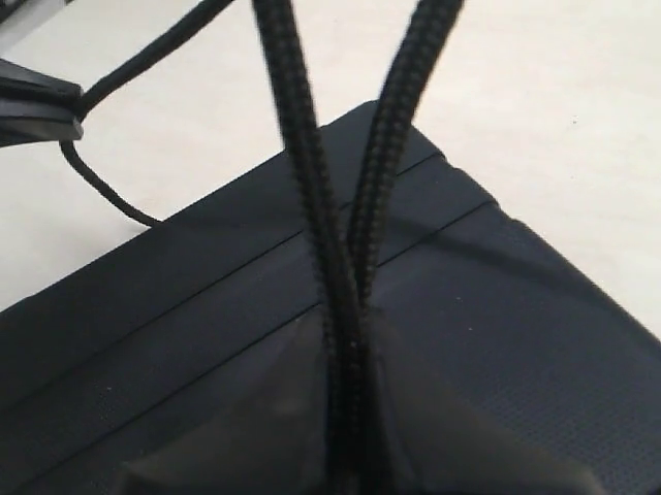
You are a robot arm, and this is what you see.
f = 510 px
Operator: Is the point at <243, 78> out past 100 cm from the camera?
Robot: No
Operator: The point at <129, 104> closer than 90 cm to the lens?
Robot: Yes
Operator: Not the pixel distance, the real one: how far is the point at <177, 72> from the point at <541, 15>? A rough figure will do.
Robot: 29 cm
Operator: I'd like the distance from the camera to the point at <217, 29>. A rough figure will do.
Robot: 48 cm
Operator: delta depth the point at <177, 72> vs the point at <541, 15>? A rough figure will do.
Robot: 8 cm
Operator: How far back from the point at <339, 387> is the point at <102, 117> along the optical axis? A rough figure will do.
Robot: 32 cm
